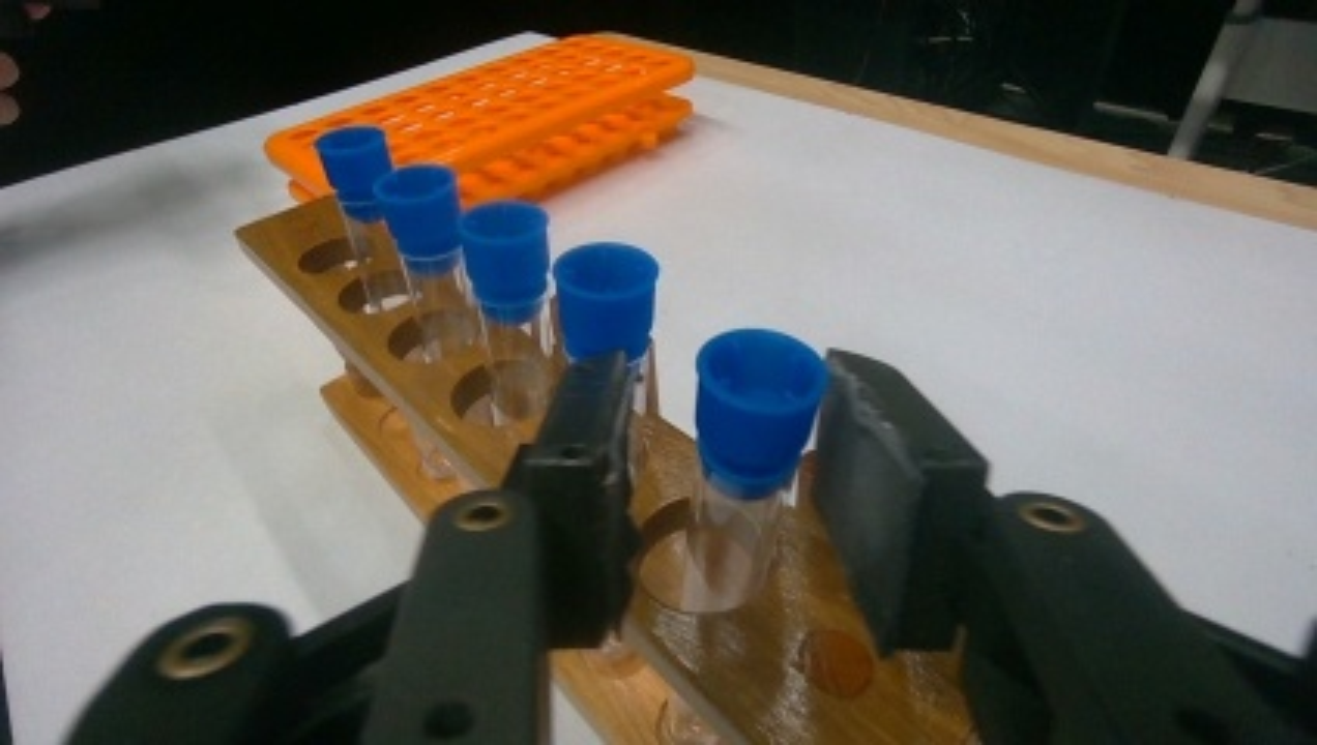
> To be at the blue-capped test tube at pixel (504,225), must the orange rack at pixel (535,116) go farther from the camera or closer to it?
closer
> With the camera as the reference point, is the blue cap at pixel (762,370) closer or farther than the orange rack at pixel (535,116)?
closer
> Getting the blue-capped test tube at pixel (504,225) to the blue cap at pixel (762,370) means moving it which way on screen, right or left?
right
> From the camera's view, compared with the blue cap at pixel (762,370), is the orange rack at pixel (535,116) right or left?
left
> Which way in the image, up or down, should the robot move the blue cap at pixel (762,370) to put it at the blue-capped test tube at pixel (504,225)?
up
